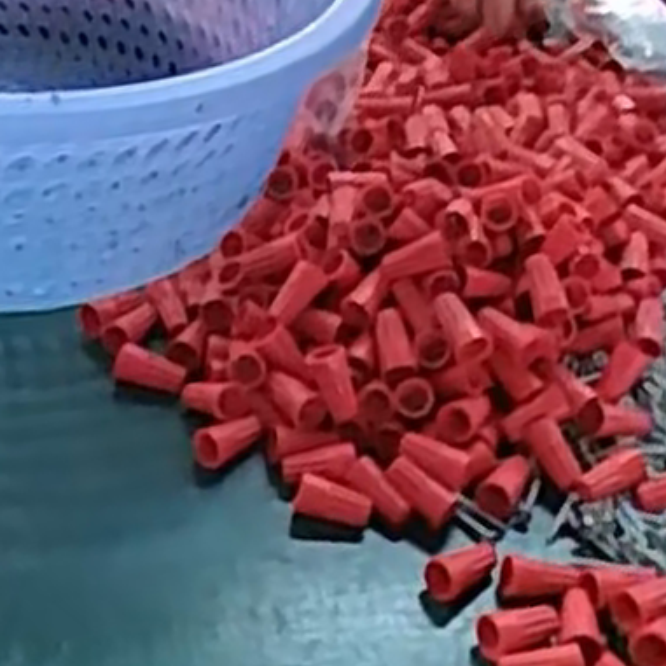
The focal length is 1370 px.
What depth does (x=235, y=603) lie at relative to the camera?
0.383 meters

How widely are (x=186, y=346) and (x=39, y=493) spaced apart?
7.4 centimetres

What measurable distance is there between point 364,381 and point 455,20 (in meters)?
0.287

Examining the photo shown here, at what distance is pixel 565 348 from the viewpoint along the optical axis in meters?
0.452

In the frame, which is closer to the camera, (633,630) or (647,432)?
(633,630)

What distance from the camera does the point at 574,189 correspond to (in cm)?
49.8

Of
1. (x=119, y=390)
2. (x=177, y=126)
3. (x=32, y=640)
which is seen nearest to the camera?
(x=32, y=640)

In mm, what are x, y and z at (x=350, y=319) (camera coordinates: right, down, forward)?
(6, -5, 448)

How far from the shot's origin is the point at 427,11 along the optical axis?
0.674 m

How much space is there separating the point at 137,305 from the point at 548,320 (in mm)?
139

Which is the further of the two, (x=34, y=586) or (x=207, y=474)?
(x=207, y=474)

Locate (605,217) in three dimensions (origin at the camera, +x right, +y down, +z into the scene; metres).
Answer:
(0.098, -0.042, 0.495)

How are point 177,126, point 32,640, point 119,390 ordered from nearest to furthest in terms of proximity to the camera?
point 32,640
point 177,126
point 119,390

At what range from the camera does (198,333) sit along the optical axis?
1.513ft

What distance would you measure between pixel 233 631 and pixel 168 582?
0.024 m

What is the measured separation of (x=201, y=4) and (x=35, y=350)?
0.215 m

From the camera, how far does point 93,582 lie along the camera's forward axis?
0.382 meters

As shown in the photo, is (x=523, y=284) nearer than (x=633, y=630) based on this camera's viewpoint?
No

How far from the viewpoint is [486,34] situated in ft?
2.122

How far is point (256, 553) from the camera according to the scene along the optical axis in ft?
1.308

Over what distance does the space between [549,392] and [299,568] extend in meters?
0.101

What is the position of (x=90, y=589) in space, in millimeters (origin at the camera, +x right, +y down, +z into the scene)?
(-66, 69, 378)

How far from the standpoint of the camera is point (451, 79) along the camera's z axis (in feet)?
2.021
